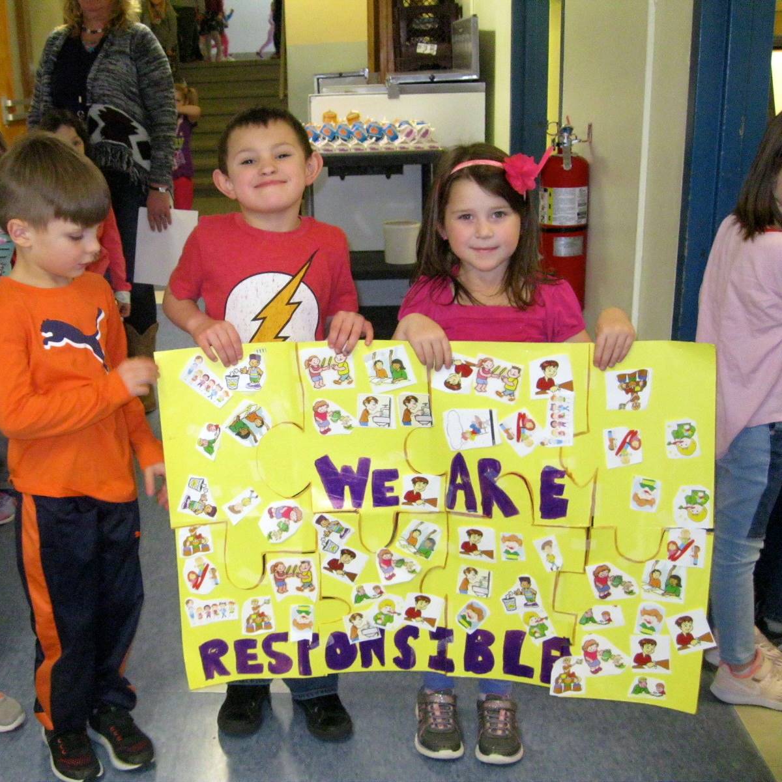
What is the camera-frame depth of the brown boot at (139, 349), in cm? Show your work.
Edge pixels: (147, 328), (149, 413)
Real size parallel to the image plane ≈ 33.3 cm
Size in the image = √((149 − 147)² + (413 − 328)²) = 85 px
Focal length ≈ 940 px
Depth = focal length × real size / size in the image = 940 × 33.3 / 85 = 368.3 cm
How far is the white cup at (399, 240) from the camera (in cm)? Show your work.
Edge pixels: (402, 220), (402, 264)
Real size parallel to the image plane ≈ 19.0 cm
Size in the image = 264 − 220 = 44 px
Depth = focal length × real size / size in the image = 940 × 19.0 / 44 = 405.9 cm
